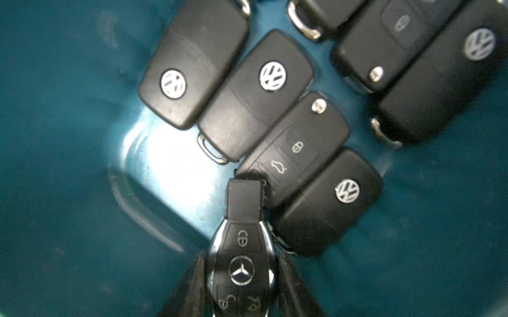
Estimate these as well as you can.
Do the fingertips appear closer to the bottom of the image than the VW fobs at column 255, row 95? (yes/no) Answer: yes
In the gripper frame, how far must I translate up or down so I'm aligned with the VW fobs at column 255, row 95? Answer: 3 in up
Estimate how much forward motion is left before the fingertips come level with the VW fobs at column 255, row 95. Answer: roughly 1 in
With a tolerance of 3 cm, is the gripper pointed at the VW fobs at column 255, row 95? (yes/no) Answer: no
